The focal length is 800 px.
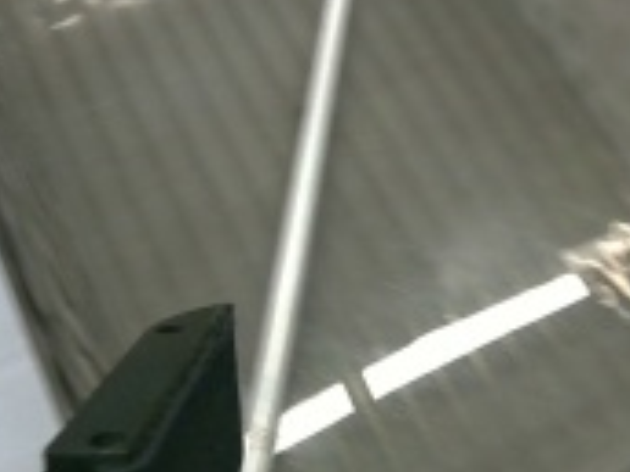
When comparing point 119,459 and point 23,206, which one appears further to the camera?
point 23,206

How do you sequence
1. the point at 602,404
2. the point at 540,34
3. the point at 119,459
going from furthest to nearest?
the point at 540,34 → the point at 602,404 → the point at 119,459

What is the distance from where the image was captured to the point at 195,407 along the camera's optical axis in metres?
0.082

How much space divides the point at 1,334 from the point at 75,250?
29 millimetres

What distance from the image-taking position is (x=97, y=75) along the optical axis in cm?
24.6

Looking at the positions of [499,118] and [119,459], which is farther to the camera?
[499,118]

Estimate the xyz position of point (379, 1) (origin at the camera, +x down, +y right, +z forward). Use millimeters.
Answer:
(-72, 21, 252)

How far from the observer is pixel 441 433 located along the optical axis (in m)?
0.193

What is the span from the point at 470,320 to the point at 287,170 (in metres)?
0.067

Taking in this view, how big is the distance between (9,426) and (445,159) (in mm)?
136

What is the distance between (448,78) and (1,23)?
0.448ft

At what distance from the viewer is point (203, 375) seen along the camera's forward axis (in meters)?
0.086

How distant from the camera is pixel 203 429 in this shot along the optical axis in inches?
3.32

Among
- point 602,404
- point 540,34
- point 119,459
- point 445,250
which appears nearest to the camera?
point 119,459

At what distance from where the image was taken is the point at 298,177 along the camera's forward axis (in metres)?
0.226

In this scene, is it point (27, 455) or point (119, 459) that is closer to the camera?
point (119, 459)

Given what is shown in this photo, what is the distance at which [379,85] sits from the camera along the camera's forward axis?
0.239 m

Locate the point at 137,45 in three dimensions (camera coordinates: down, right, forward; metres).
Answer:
(-0.057, -0.052, 0.251)

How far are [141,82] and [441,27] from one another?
0.301 ft

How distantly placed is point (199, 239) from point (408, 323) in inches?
2.42

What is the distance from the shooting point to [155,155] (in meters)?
0.233

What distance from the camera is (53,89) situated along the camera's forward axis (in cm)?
24.5

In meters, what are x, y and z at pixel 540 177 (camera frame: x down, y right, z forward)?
(-0.017, 0.064, 0.222)
